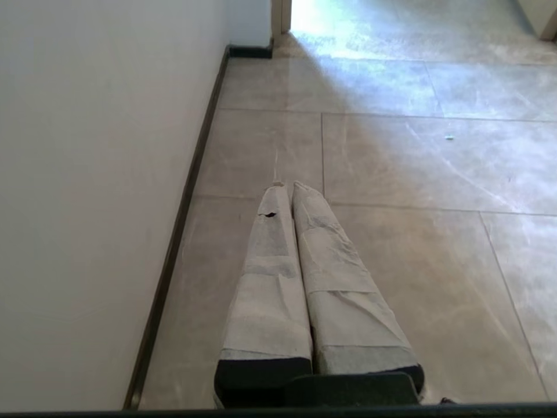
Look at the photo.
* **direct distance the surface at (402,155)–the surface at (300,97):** 0.43 m
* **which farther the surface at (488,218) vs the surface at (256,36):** the surface at (256,36)
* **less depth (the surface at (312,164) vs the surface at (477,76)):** the surface at (312,164)
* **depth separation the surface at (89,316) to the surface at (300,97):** 0.85 m
